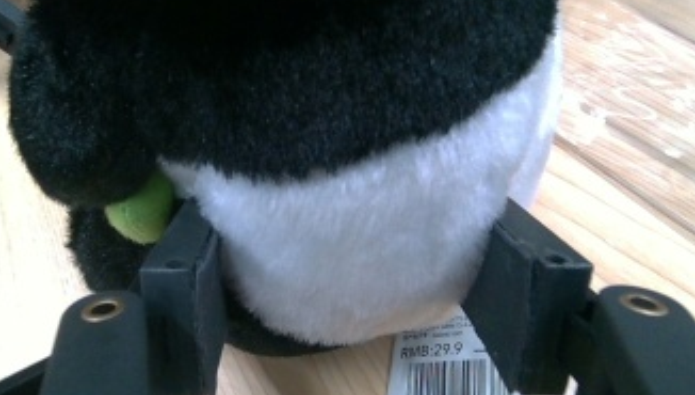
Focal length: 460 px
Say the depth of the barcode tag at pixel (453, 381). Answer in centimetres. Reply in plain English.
The depth is 13.1 centimetres.

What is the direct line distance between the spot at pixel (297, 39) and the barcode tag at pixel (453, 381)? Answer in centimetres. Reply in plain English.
I get 10.4 centimetres.

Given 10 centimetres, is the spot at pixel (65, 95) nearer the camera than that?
Yes.

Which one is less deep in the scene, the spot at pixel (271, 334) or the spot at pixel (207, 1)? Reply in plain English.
Going with the spot at pixel (207, 1).

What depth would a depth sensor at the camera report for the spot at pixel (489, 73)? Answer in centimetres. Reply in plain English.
It's roughly 7.2 centimetres from the lens.

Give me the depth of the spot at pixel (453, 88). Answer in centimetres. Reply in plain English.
7.1 centimetres or so.

